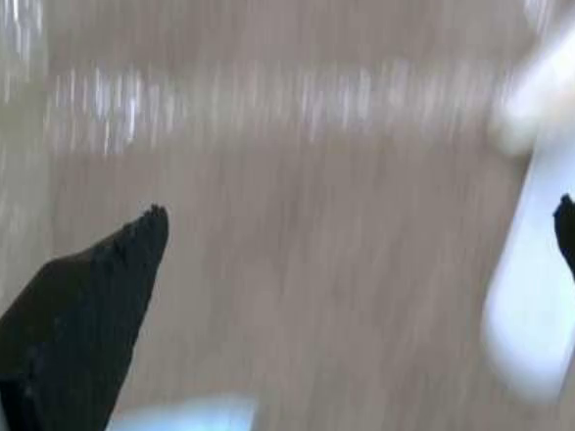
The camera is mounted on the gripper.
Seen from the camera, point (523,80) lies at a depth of 48.6 centimeters.
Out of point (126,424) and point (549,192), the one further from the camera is point (549,192).
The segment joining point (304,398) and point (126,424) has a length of 12.4 centimeters.
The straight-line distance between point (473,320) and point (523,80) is 21.2 centimeters.
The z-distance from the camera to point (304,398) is 36.0 centimeters.
